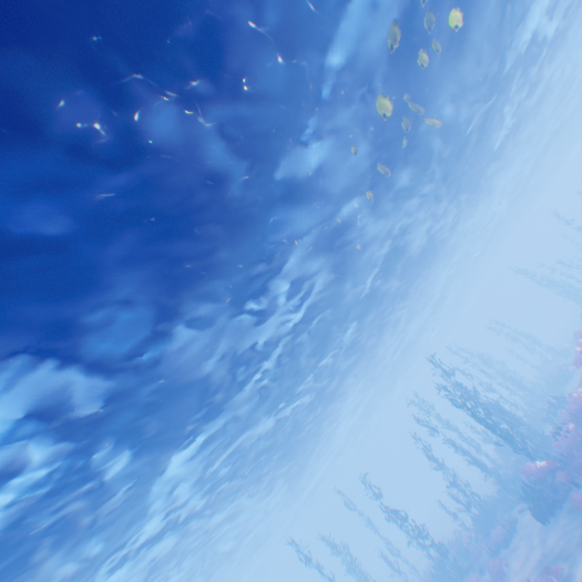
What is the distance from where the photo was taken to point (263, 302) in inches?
513

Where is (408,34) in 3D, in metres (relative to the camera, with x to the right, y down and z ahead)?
(3.54, -7.71, 10.18)

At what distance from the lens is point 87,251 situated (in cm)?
708

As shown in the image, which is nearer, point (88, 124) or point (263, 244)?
point (88, 124)

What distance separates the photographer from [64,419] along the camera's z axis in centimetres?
934

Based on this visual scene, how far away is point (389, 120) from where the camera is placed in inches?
477

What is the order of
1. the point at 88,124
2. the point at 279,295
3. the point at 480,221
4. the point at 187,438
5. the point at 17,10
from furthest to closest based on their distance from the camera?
the point at 480,221
the point at 187,438
the point at 279,295
the point at 88,124
the point at 17,10

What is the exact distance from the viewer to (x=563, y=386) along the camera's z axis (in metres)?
27.9

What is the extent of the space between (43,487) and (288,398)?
13.1 meters

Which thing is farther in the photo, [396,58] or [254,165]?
[396,58]

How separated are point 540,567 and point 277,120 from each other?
1878cm

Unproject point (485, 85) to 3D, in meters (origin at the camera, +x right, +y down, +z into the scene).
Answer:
(9.33, -9.88, 16.31)

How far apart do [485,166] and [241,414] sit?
22674mm

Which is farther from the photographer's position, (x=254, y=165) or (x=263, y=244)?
(x=263, y=244)

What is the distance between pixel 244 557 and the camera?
4217 centimetres

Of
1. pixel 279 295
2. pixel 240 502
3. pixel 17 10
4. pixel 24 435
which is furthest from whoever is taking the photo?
pixel 240 502

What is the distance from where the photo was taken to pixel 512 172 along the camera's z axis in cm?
3181

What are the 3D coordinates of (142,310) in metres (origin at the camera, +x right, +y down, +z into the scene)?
(-3.72, 0.48, 9.06)

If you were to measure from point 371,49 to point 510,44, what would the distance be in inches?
445

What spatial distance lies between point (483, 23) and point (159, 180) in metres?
14.1

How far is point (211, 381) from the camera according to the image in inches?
537

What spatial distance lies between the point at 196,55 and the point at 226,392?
40.3 feet

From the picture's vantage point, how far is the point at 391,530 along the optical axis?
225ft
